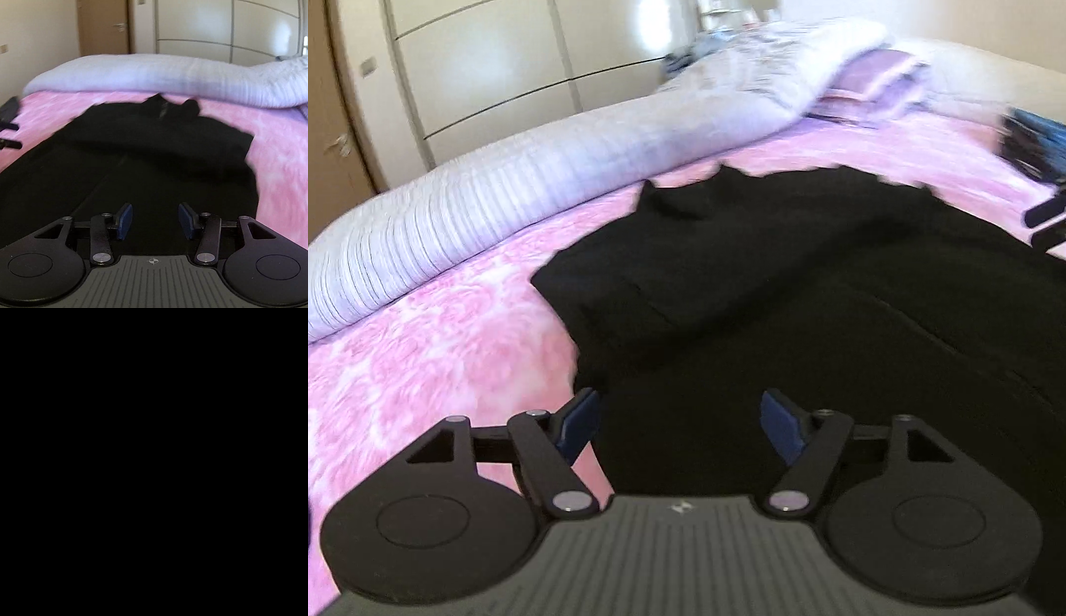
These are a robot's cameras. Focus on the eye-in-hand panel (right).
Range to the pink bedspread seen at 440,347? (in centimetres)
Approximately 36.4 centimetres.
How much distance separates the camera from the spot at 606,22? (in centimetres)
Approximately 144.5 centimetres.
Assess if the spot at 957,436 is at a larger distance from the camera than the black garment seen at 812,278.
No.
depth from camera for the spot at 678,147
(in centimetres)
Approximately 68.7 centimetres.
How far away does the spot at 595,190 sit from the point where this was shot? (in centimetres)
Approximately 63.8 centimetres.
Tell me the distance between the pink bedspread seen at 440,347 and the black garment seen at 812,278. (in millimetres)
Approximately 429 millimetres.
